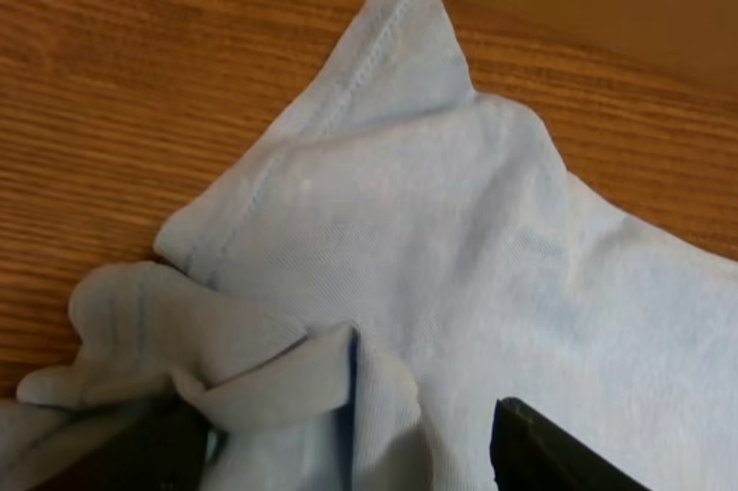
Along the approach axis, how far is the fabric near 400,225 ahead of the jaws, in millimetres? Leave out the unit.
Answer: 50
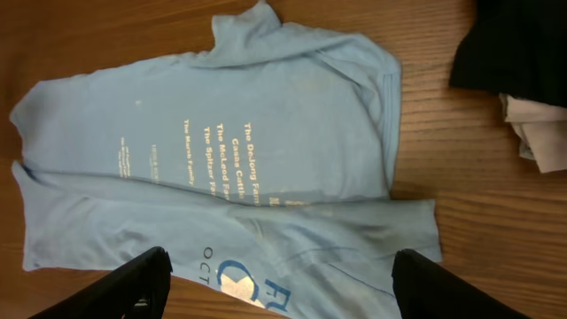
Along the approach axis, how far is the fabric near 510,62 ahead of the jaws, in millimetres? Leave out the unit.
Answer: 138
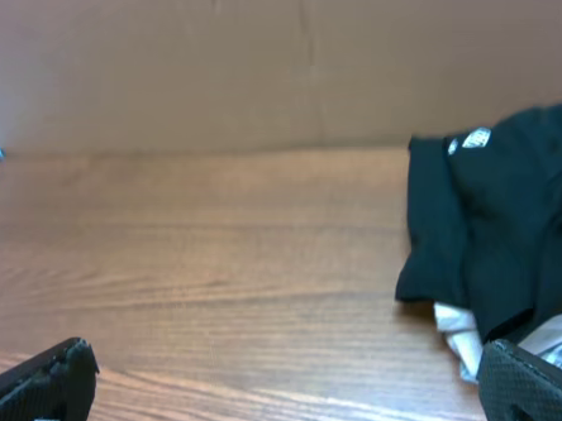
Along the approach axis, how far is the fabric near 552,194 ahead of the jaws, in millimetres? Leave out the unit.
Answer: 220
